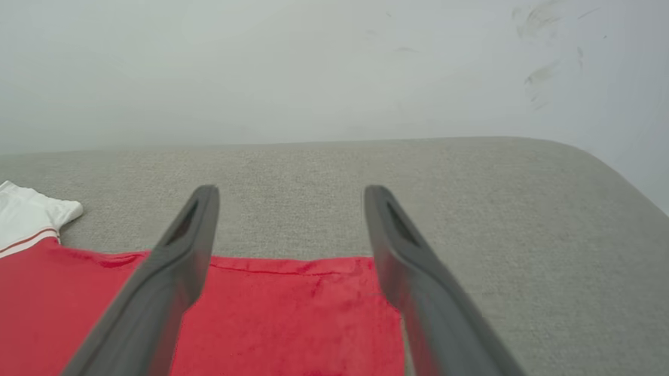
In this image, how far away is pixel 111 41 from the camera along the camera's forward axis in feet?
1.743

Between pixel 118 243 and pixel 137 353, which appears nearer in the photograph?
pixel 137 353

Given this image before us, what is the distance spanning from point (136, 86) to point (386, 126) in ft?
1.390

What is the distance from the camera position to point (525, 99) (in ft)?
2.000

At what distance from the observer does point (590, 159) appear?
17.99 inches

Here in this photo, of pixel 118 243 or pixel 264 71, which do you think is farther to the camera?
pixel 264 71

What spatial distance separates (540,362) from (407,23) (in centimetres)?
45.9

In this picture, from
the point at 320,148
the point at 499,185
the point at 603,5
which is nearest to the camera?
the point at 499,185

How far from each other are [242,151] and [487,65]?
0.392 meters

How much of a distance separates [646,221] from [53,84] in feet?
2.653

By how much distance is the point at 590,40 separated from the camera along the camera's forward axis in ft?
1.835

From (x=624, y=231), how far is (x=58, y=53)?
76.6 centimetres

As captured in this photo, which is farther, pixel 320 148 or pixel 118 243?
pixel 320 148

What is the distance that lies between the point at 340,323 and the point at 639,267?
235mm

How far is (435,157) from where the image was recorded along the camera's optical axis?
43.4 centimetres

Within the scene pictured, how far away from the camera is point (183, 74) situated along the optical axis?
0.566 metres

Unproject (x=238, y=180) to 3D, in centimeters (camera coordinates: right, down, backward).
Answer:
(-10.3, -0.8, -38.7)

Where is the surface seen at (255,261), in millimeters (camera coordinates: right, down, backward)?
(-63, 57, -287)

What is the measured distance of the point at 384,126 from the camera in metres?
0.629

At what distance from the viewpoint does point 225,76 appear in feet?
1.874

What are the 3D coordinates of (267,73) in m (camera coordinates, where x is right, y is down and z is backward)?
(-0.106, -0.183, -0.572)

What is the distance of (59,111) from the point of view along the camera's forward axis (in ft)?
1.931

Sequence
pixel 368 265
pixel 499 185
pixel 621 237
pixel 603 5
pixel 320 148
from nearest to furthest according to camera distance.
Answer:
pixel 368 265
pixel 621 237
pixel 499 185
pixel 320 148
pixel 603 5
